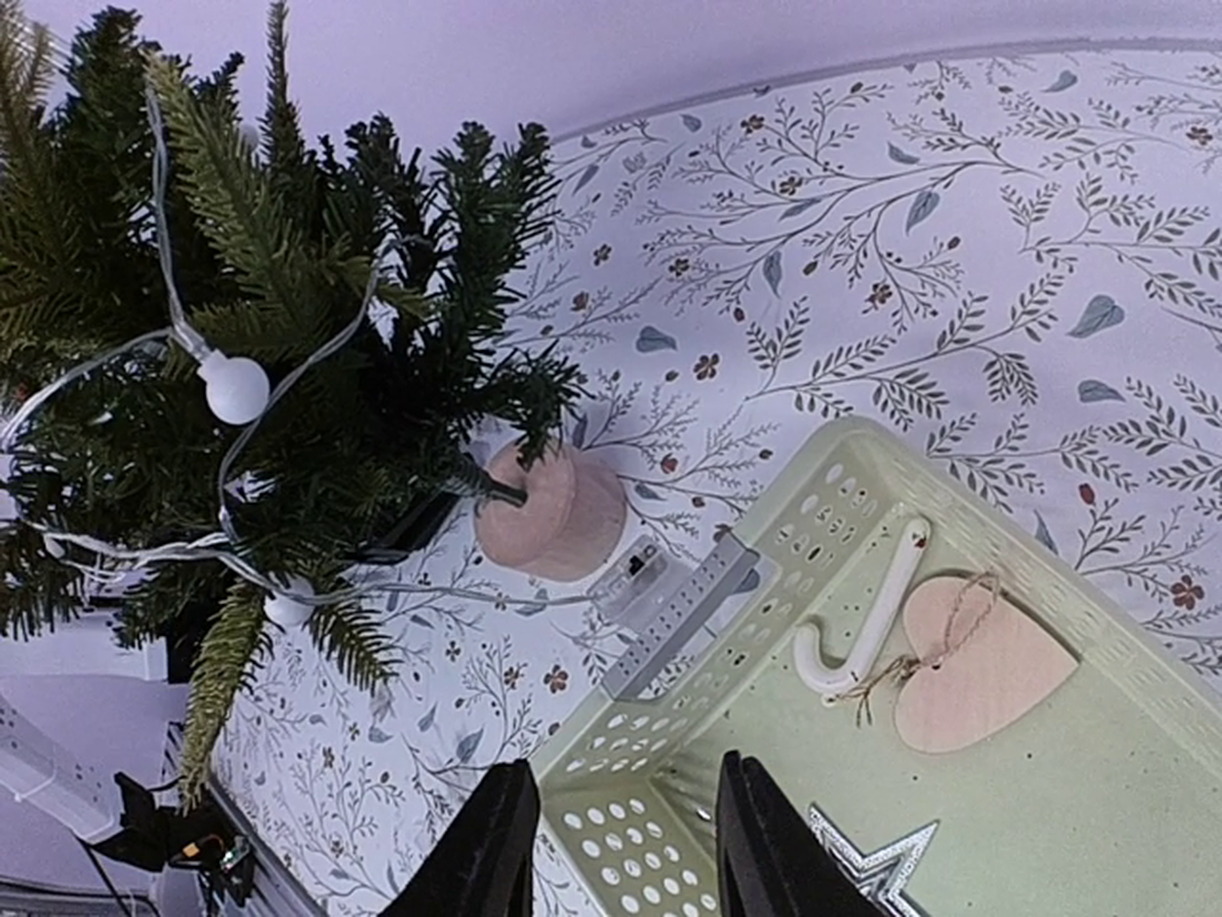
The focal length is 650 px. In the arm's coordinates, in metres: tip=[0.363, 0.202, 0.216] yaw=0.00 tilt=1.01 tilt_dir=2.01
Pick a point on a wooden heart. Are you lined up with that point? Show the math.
Wooden heart: pixel (961, 702)
Spot straight below the gripper: (890, 735)
Error right in the image ≈ 0.033 m
Error up in the image ≈ 0.010 m
Image right, in the arm's axes = (cos(yaw), sin(yaw)) = (cos(0.00), sin(0.00)) = (1.000, 0.000)
Image up, in the arm's axes = (-sin(yaw), cos(yaw)) = (0.000, 1.000)
Move = error right × image right + error up × image up = 0.033 × (1.000, 0.000) + 0.010 × (0.000, 1.000) = (0.033, 0.010) m
Target = tip + move = (0.363, 0.202) + (0.033, 0.010) = (0.396, 0.212) m
Length of the move = √(0.033² + 0.010²) = 0.034 m
Lined up (within 0.02 m)? 0.034 ≥ 0.02, so no
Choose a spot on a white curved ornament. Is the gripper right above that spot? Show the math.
White curved ornament: pixel (825, 679)
Spot straight below the gripper: (890, 735)
Error right in the image ≈ -0.026 m
Error up in the image ≈ 0.029 m
Image right, in the arm's axes = (cos(yaw), sin(yaw)) = (cos(0.00), sin(0.00)) = (1.000, 0.000)
Image up, in the arm's axes = (-sin(yaw), cos(yaw)) = (0.000, 1.000)
Move = error right × image right + error up × image up = -0.026 × (1.000, 0.000) + 0.029 × (0.000, 1.000) = (-0.026, 0.029) m
Target = tip + move = (0.363, 0.202) + (-0.026, 0.029) = (0.337, 0.231) m
Length of the move = √((-0.026)² + 0.029²) = 0.039 m
Lined up (within 0.02 m)? 0.039 ≥ 0.02, so no
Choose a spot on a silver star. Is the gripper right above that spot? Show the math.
Silver star: pixel (881, 874)
Spot straight below the gripper: (890, 735)
Error right in the image ≈ -0.008 m
Error up in the image ≈ -0.063 m
Image right, in the arm's axes = (cos(yaw), sin(yaw)) = (cos(0.00), sin(0.00)) = (1.000, 0.000)
Image up, in the arm's axes = (-sin(yaw), cos(yaw)) = (0.000, 1.000)
Move = error right × image right + error up × image up = -0.008 × (1.000, 0.000) + (-0.063) × (0.000, 1.000) = (-0.008, -0.063) m
Target = tip + move = (0.363, 0.202) + (-0.008, -0.063) = (0.355, 0.139) m
Length of the move = √((-0.008)² + (-0.063)²) = 0.064 m
Lined up (within 0.02 m)? 0.064 ≥ 0.02, so no
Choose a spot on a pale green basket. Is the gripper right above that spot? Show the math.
Pale green basket: pixel (1083, 812)
Spot straight below the gripper: (890, 735)
Error right in the image ≈ 0.082 m
Error up in the image ≈ -0.047 m
Image right, in the arm's axes = (cos(yaw), sin(yaw)) = (cos(0.00), sin(0.00)) = (1.000, 0.000)
Image up, in the arm's axes = (-sin(yaw), cos(yaw)) = (0.000, 1.000)
Move = error right × image right + error up × image up = 0.082 × (1.000, 0.000) + (-0.047) × (0.000, 1.000) = (0.082, -0.047) m
Target = tip + move = (0.363, 0.202) + (0.082, -0.047) = (0.445, 0.155) m
Length of the move = √(0.082² + (-0.047)²) = 0.095 m
Lined up (within 0.02 m)? 0.095 ≥ 0.02, so no
